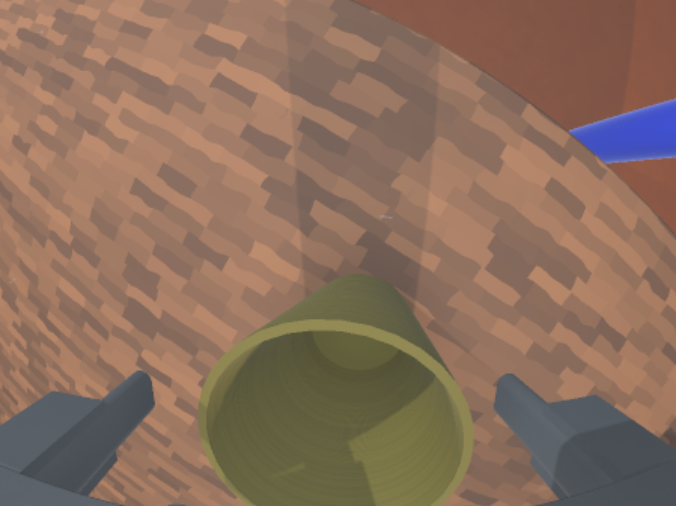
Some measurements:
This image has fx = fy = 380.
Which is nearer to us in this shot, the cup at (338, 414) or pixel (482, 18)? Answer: cup at (338, 414)
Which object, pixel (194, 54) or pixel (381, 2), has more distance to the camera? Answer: pixel (381, 2)
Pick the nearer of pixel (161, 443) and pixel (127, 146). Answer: pixel (127, 146)
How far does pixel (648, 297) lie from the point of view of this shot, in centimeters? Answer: 18.7
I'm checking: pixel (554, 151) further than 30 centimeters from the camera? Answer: no
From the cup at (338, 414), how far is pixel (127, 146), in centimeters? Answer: 20.6
